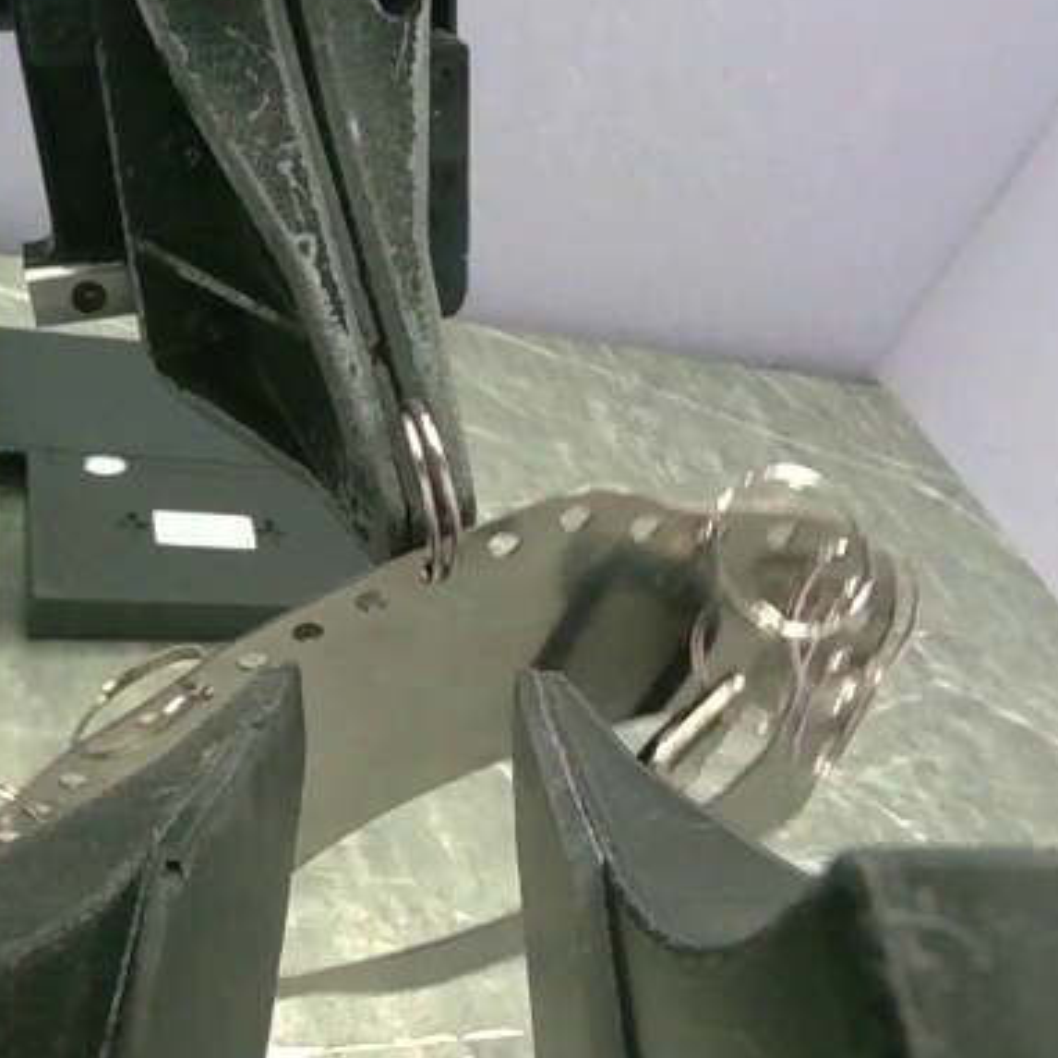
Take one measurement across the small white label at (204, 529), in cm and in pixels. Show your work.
Actual span ≈ 4.6 cm
Edge pixels: (152, 527), (252, 532)
Apparent span = √((252 − 152)² + (532 − 527)²) = 100 px
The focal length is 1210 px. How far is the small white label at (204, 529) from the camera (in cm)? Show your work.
Distance from the camera = focal length × actual span / apparent span = 1210 × 4.6 / 100 = 55.7 cm
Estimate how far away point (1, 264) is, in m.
0.720
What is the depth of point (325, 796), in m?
0.161
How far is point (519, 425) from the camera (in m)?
0.764
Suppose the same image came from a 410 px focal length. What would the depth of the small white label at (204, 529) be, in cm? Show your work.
Distance from the camera = focal length × actual span / apparent span = 410 × 4.6 / 100 = 18.9 cm
